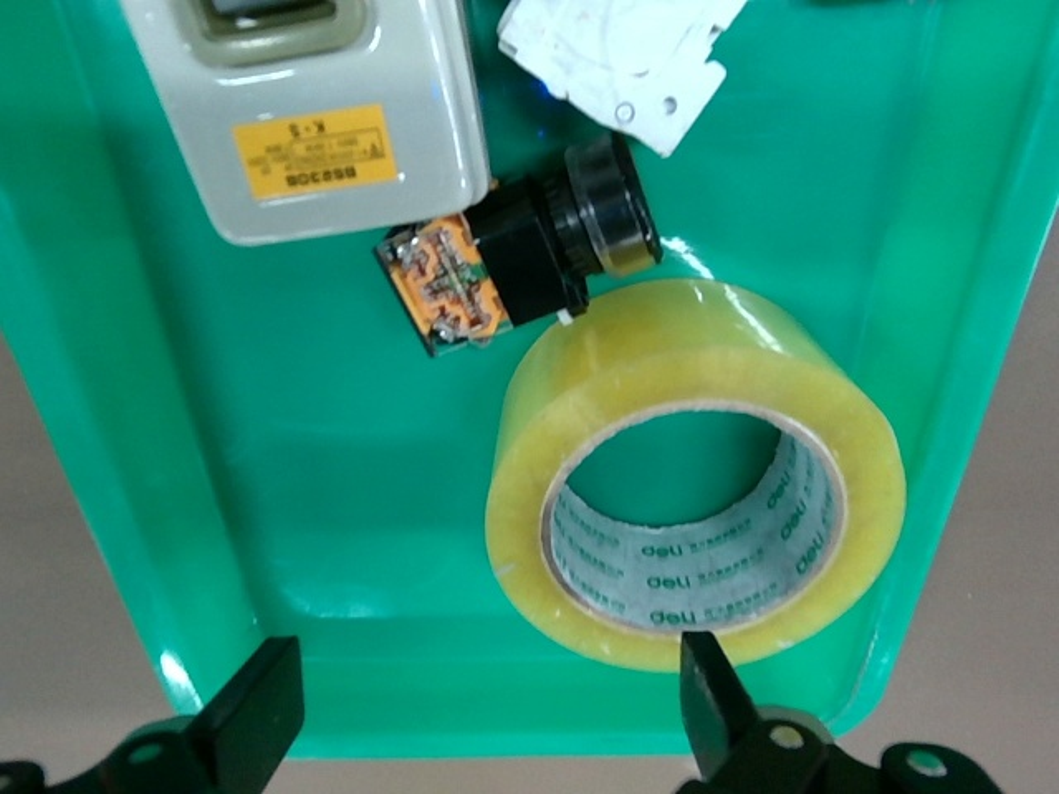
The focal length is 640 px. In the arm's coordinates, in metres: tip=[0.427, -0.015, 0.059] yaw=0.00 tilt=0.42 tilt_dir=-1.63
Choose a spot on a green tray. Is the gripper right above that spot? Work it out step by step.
Green tray: pixel (252, 439)
Where the gripper would land: (499, 588)
Offset right in the image ~ -0.085 m
Offset up in the image ~ 0.022 m
Image right, in the arm's axes = (cos(yaw), sin(yaw)) = (cos(0.00), sin(0.00)) = (1.000, 0.000)
Image up, in the arm's axes = (-sin(yaw), cos(yaw)) = (0.000, 1.000)
Move = offset right * image right + offset up * image up = -0.085 * (1.000, 0.000) + 0.022 * (0.000, 1.000) = (-0.085, 0.022) m
Goal = tip + move = (0.427, -0.015) + (-0.085, 0.022) = (0.342, 0.007) m
Length of the move = sqrt((-0.085)**2 + 0.022**2) = 0.088 m
Lined up (within 0.02 m)? 0.088 >= 0.02, so no
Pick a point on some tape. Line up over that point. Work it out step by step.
Tape: pixel (763, 571)
Where the gripper would land: (499, 588)
Offset right in the image ~ 0.080 m
Offset up in the image ~ -0.009 m (as if seen from straight overhead; perspective puts the point's pixel above the landing spot)
Image right, in the arm's axes = (cos(yaw), sin(yaw)) = (cos(0.00), sin(0.00)) = (1.000, 0.000)
Image up, in the arm's axes = (-sin(yaw), cos(yaw)) = (0.000, 1.000)
Move = offset right * image right + offset up * image up = 0.080 * (1.000, 0.000) + (-0.009) * (0.000, 1.000) = (0.080, -0.009) m
Goal = tip + move = (0.427, -0.015) + (0.080, -0.009) = (0.507, -0.024) m
Length of the move = sqrt(0.080**2 + (-0.009)**2) = 0.081 m
Already lined up (within 0.02 m)? 0.081 >= 0.02, so no
